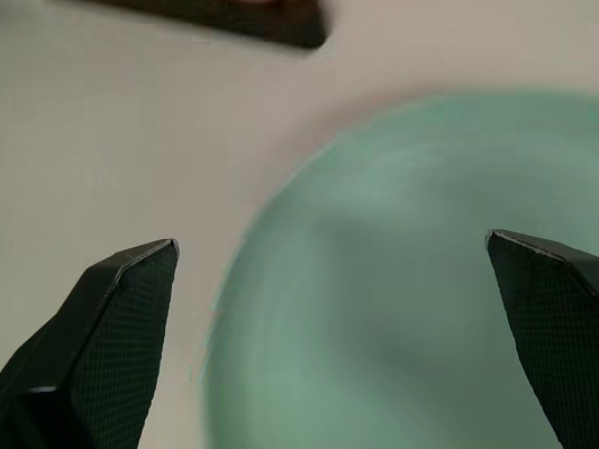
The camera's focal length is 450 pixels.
**Question:** Tell me the distance from the camera to the surface at [235, 28]. Answer in a sentence.
**Answer:** The distance between the lens and the surface at [235, 28] is 23.5 centimeters.

**Question:** The surface at [502, 278] closer than 19 centimeters to the lens?
**Answer:** Yes

**Question:** Is the surface at [225, 374] or the surface at [207, 29] the nearer one? Answer in a sentence.
**Answer:** Depth-wise, of the surface at [225, 374] and the surface at [207, 29], the nearer is the surface at [225, 374].

**Question:** I'd like the distance from the camera to the surface at [265, 276]. Answer in a sentence.
**Answer:** The camera sees the surface at [265, 276] at a depth of 17.4 centimeters.

**Question:** How far from the camera would you say the surface at [106, 349] is? Answer in a sentence.
**Answer:** The z-distance from the camera to the surface at [106, 349] is 6.5 centimeters.

**Question:** How far is the surface at [309, 294] from where the picture was taken? Answer in a sentence.
**Answer:** The depth of the surface at [309, 294] is 16.9 centimeters.

**Question:** Work out how far the surface at [106, 349] is from the surface at [265, 276]. Answer in a sentence.
**Answer:** The segment joining the surface at [106, 349] and the surface at [265, 276] has a length of 11.1 centimeters.

